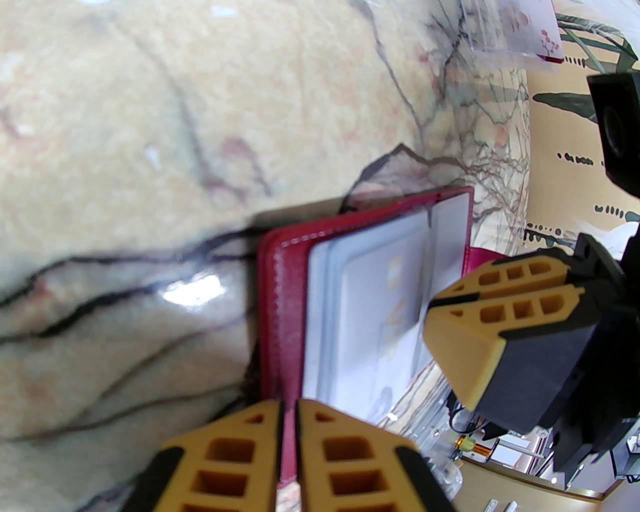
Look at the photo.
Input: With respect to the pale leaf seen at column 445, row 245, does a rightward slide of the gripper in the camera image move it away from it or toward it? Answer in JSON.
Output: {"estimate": "toward it"}
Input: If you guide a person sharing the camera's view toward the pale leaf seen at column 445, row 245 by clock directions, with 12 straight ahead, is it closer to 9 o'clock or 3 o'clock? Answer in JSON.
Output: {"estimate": "3 o'clock"}
